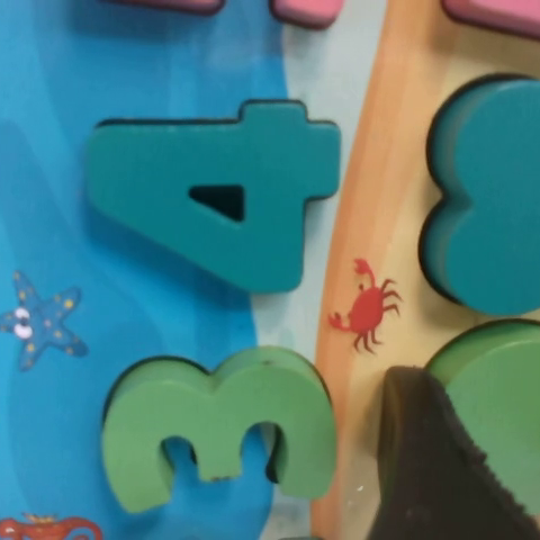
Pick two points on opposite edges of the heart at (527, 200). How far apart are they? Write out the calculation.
Physical size ≈ 3.5 cm
Endpoints: (519, 314), (537, 80)
Apparent size = √((537 − 519)² + (314 − 80)²) = 235 px
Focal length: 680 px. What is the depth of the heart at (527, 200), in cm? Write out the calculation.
Depth = focal length × physical size / apparent size = 680 × 3.5 / 235 = 10.1 cm
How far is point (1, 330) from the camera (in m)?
0.107
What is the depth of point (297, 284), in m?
0.104
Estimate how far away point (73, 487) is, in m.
0.115
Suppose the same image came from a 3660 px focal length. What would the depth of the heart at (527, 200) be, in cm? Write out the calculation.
Depth = focal length × physical size / apparent size = 3660 × 3.5 / 235 = 54.5 cm
